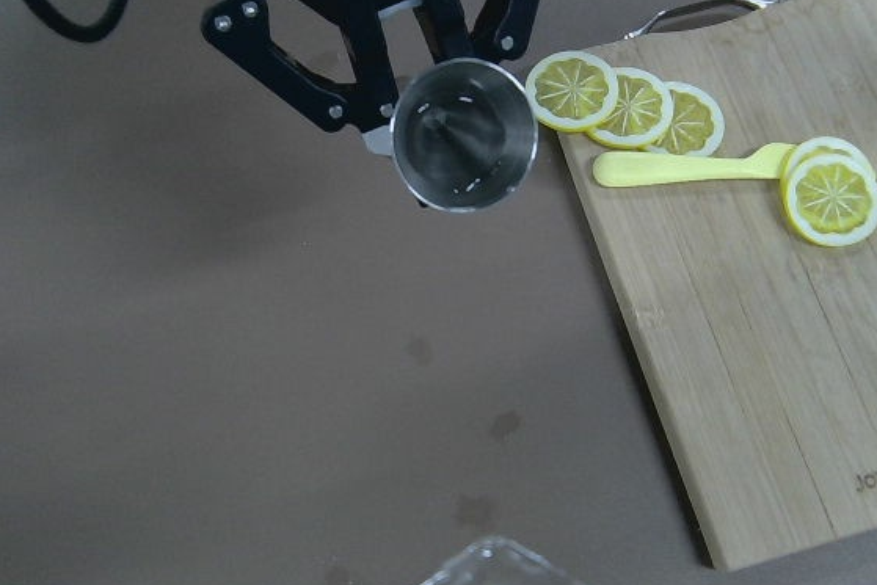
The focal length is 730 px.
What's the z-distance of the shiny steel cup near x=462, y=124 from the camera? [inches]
9.9 inches.

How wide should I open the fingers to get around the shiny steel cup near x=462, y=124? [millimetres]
48 millimetres.

